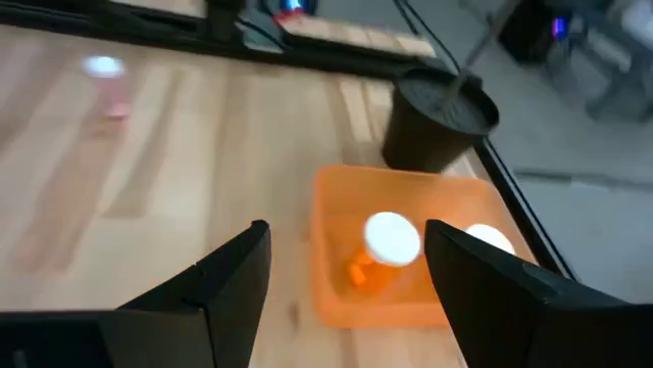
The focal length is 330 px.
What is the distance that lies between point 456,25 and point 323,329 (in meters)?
3.513

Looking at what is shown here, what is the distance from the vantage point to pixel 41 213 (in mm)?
266

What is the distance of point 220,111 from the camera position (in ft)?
1.299

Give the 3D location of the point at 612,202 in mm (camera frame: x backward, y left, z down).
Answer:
(-1881, -1645, 126)

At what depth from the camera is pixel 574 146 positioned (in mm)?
2194

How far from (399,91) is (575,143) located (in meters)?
2.477

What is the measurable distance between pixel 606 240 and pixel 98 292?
6.990 ft

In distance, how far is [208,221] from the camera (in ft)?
0.979

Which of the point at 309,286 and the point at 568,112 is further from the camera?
the point at 568,112

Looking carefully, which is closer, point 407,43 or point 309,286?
point 309,286

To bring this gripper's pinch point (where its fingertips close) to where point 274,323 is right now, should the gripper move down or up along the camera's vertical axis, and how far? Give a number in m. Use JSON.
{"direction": "down", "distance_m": 0.091}

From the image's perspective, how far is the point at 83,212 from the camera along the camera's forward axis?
10.85 inches

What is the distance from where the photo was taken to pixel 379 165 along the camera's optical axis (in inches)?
15.94

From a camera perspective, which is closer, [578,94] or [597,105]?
[597,105]

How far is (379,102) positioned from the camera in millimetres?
489

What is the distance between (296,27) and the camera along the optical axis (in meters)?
0.546

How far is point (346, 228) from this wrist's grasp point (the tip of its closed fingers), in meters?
0.225

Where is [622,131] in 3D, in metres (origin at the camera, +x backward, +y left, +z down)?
(-2.511, -2.274, -0.376)

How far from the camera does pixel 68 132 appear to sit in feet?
1.062

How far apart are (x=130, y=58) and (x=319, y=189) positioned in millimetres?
323

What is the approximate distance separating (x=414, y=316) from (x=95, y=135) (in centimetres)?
34.1

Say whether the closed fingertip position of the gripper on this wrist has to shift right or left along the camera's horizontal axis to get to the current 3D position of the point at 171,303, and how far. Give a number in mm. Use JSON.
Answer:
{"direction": "left", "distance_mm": 38}

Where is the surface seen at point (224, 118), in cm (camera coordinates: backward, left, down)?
(-39.0, 11.6, -7.3)

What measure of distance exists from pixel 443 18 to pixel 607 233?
2.345 metres

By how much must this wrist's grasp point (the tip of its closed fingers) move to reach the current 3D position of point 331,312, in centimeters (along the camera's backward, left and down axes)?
(-13.2, 0.6, 7.6)

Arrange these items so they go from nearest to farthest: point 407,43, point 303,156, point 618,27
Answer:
point 303,156 → point 407,43 → point 618,27

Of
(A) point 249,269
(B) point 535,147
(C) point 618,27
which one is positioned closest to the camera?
(A) point 249,269
